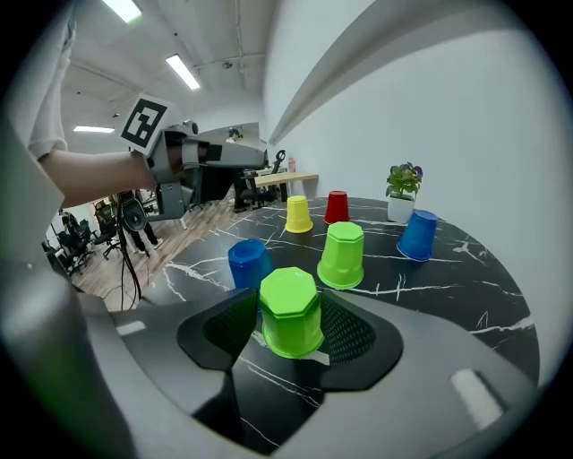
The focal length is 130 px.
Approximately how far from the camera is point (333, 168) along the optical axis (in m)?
0.977

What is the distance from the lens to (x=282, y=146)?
250.1cm

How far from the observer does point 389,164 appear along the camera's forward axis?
495mm

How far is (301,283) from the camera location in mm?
102

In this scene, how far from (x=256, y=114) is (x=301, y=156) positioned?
284.3 cm

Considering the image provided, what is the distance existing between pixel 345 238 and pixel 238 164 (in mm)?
155

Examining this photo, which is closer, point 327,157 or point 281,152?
point 327,157

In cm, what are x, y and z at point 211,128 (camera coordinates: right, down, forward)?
(-211.3, -265.7, 301.3)

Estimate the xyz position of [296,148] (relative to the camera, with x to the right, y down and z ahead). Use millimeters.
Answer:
(129, -1045, 1723)

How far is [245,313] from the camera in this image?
78 mm

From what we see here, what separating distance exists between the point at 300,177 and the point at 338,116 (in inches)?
24.33

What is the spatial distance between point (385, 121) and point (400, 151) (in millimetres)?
160

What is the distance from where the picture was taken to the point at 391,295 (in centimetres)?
14.5

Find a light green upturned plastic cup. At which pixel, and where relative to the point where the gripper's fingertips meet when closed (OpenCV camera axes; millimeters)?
(291, 313), offset (10, 9, -23)

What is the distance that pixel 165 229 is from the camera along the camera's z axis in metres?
2.379

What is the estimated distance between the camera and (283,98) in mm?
1269

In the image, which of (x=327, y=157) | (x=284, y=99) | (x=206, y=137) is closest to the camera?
(x=206, y=137)

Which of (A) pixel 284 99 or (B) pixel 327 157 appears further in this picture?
(A) pixel 284 99
